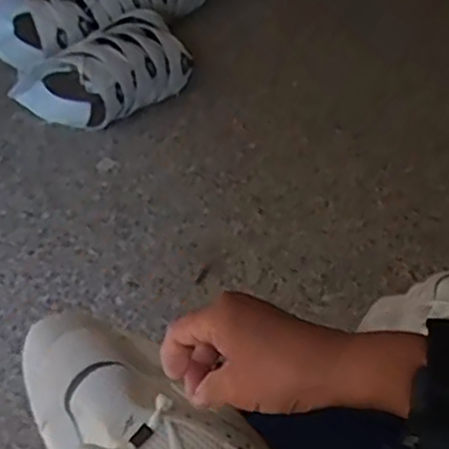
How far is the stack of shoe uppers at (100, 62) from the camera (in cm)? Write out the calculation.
Opposite edges: (36, 117), (179, 40)
True size ≈ 31.3 cm
Size in pixels = √((179 − 36)² + (117 − 40)²) = 162 px
Focal length ≈ 690 px
Depth = focal length × true size ÷ size in pixels = 690 × 31.3 ÷ 162 = 133.3 cm
